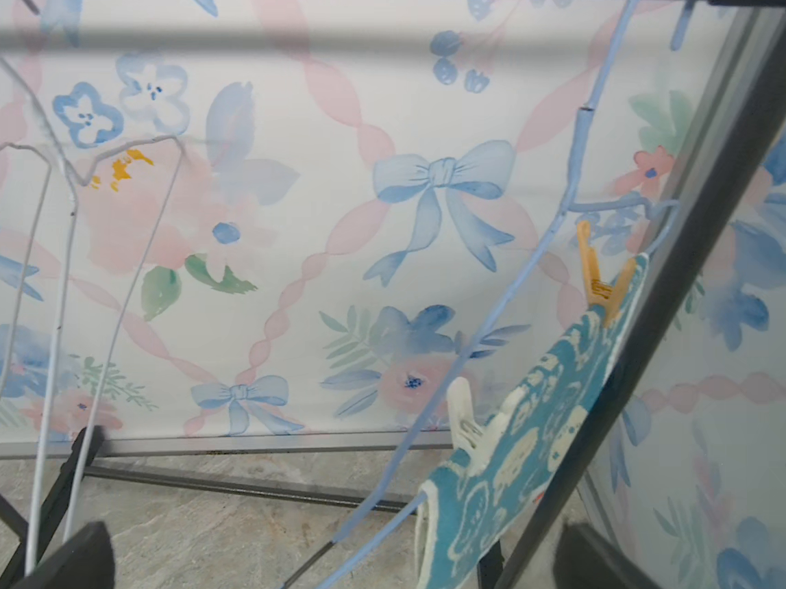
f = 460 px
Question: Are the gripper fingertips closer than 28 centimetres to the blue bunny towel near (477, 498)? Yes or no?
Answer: Yes

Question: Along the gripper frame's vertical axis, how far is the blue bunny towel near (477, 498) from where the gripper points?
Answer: 14.7 centimetres down

